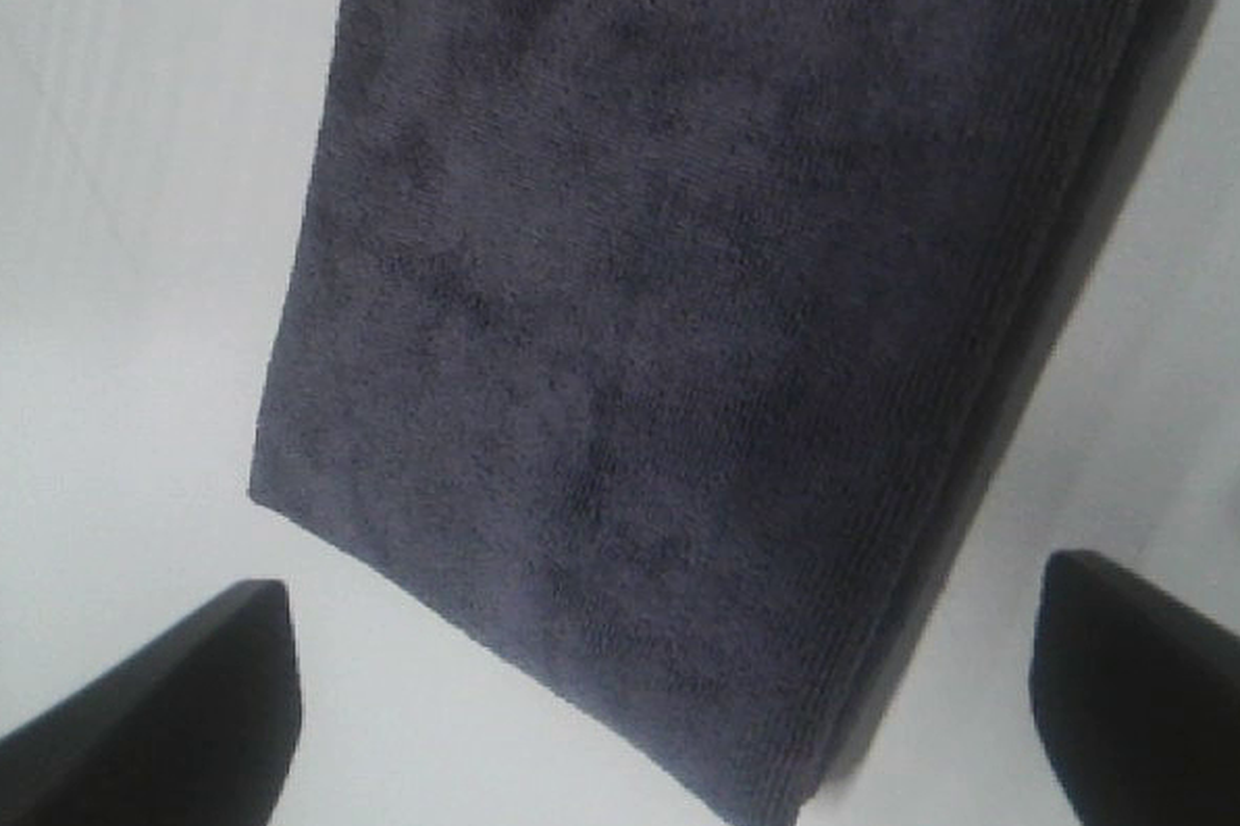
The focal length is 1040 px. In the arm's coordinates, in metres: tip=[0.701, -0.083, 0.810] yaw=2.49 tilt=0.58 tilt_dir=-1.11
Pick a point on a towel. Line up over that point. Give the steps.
Towel: pixel (685, 190)
Spot straight below the gripper: (816, 533)
Offset right in the image ≈ -0.025 m
Offset up in the image ≈ 0.055 m
Image right, in the arm's axes = (cos(yaw), sin(yaw)) = (cos(2.49), sin(2.49)) = (-0.795, 0.606)
Image up, in the arm's axes = (-sin(yaw), cos(yaw)) = (-0.606, -0.795)
Move = offset right × image right + offset up × image up = -0.025 × (-0.795, 0.606) + 0.055 × (-0.606, -0.795) = (-0.013, -0.059) m
Goal = tip + move = (0.701, -0.083) + (-0.013, -0.059) = (0.688, -0.142) m
Length of the move = √((-0.013)² + (-0.059)²) = 0.060 m
Lined up before the move (within 0.02 m)? 0.060 ≥ 0.02, so no
